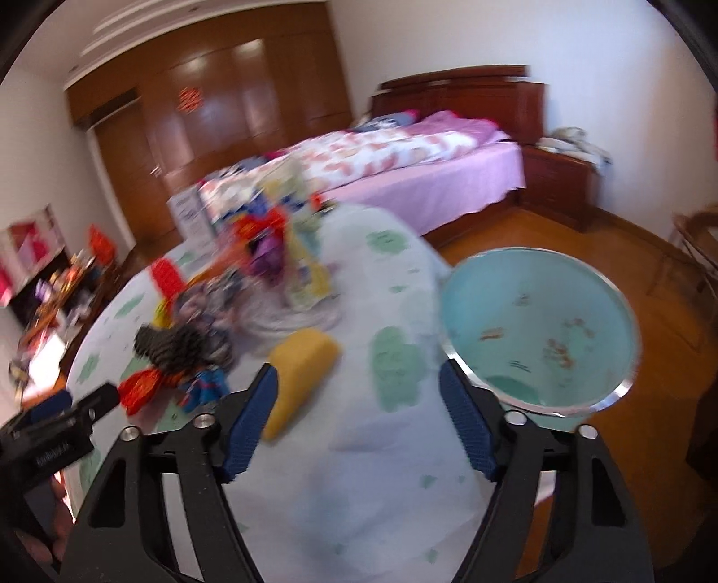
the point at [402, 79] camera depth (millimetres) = 2185
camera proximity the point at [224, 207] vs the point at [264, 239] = point at [264, 239]
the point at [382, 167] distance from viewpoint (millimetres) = 1177
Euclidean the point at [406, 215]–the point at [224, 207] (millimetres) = 956
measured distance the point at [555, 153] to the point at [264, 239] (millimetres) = 1851
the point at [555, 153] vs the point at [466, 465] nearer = point at [466, 465]
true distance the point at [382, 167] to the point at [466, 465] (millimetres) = 1230
